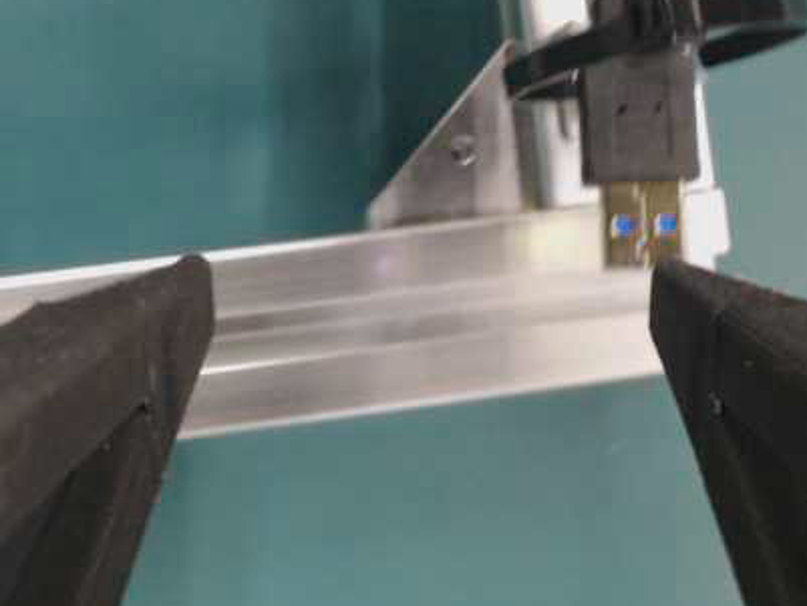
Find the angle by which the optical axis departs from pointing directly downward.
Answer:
6°.
